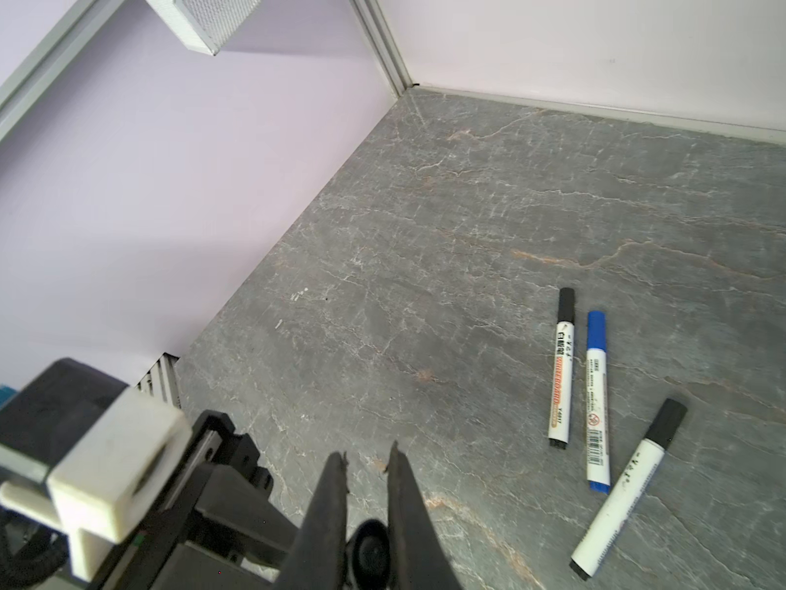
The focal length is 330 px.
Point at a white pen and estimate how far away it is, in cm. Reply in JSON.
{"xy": [566, 293], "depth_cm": 32.1}
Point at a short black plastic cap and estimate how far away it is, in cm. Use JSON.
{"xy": [671, 414], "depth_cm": 24.5}
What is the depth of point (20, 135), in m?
0.439
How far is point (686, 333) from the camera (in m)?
0.269
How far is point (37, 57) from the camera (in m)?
0.401
